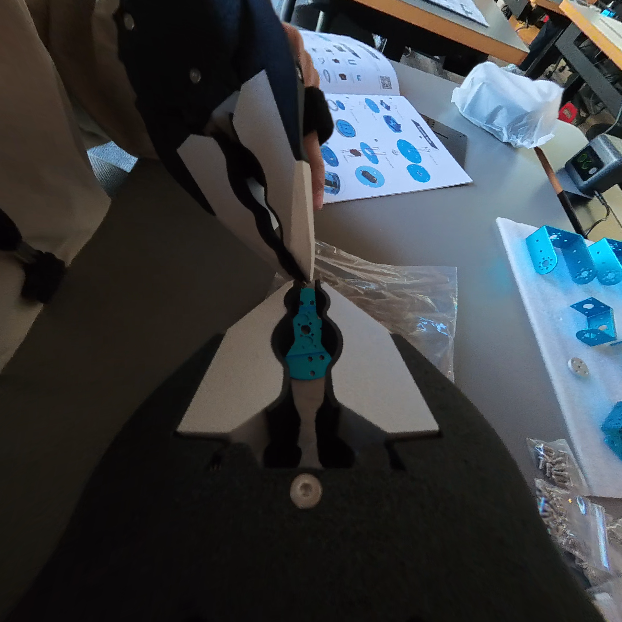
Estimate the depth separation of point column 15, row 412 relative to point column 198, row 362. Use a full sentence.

Along the depth axis, point column 15, row 412 lies beyond point column 198, row 362 by 7.3 cm.

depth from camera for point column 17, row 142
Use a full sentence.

From the lens, point column 17, row 142 is about 15.6 cm away.

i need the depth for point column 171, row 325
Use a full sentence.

The camera sees point column 171, row 325 at a depth of 20.0 cm.

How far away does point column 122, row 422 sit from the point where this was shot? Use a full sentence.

The estimated depth of point column 122, row 422 from the camera is 16.6 cm.

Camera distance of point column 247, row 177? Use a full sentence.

The distance from the camera to point column 247, row 177 comes out to 16.2 cm.

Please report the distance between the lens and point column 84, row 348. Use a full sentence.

Point column 84, row 348 sits 18.0 cm from the camera.

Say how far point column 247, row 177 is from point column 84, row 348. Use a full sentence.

Between point column 247, row 177 and point column 84, row 348, the distance is 16.0 cm.

